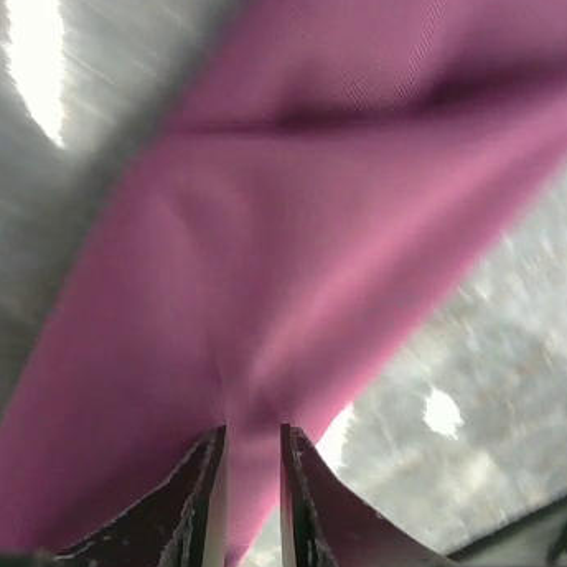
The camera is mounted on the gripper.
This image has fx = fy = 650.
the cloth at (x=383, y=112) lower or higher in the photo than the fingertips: higher
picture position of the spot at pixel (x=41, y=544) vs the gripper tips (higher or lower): lower
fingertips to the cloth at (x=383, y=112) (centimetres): 7.7
